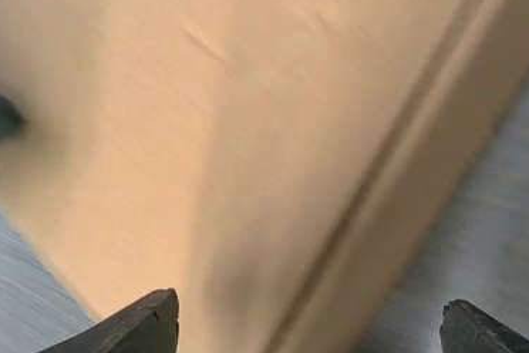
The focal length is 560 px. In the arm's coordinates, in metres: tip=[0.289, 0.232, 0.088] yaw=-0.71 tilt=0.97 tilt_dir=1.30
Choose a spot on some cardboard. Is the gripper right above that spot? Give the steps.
Cardboard: at (260, 86)
Going straight down, the gripper lands at: (317, 306)
Gap right in the picture: about -0.015 m
Gap up in the picture: about 0.061 m
Picture right, in the arm's axes = (cos(yaw), sin(yaw)) = (cos(-0.71), sin(-0.71)) = (0.758, -0.652)
Picture up, in the arm's axes = (-sin(yaw), cos(yaw)) = (0.652, 0.758)
Move = gap right * picture right + gap up * picture up = -0.015 * (0.758, -0.652) + 0.061 * (0.652, 0.758) = (0.028, 0.056) m
Target = tip + move = (0.289, 0.232) + (0.028, 0.056) = (0.317, 0.288) m
Distance to move = sqrt(0.028^2 + 0.056^2) = 0.063 m
Lined up (within 0.02 m)? 0.063 >= 0.02, so no
